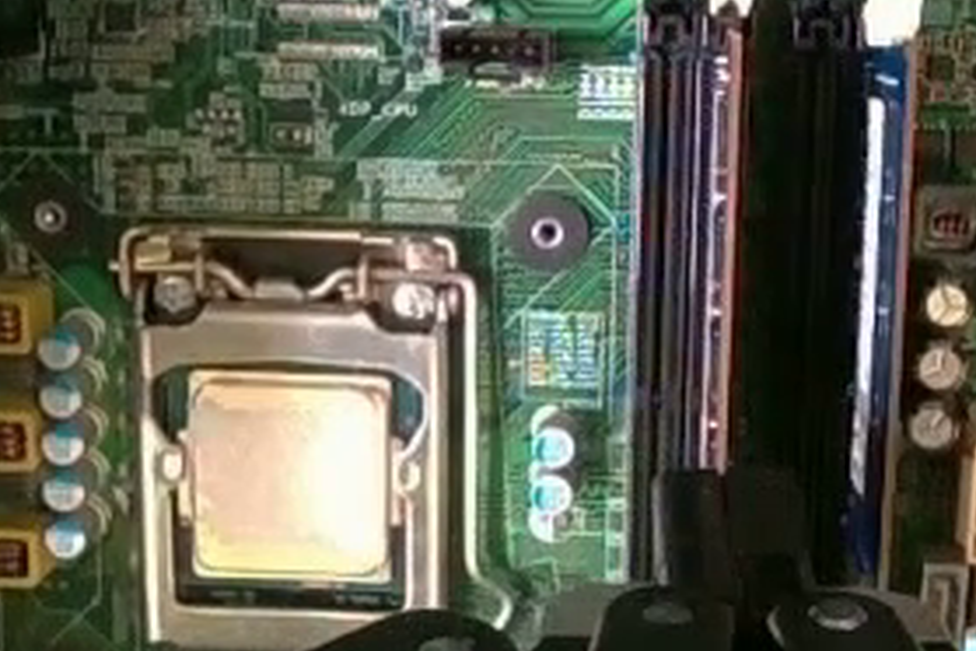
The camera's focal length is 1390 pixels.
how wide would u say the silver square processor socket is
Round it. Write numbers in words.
three centimetres
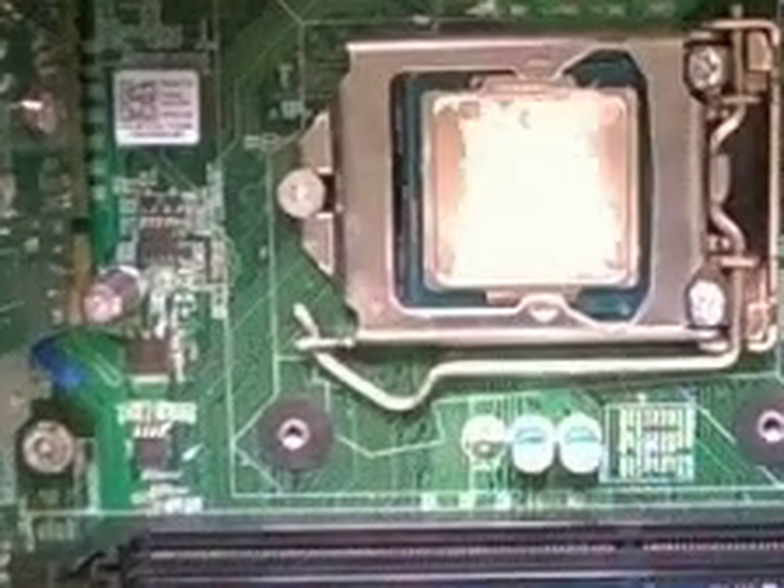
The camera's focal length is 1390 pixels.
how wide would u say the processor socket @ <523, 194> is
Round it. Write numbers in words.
five centimetres
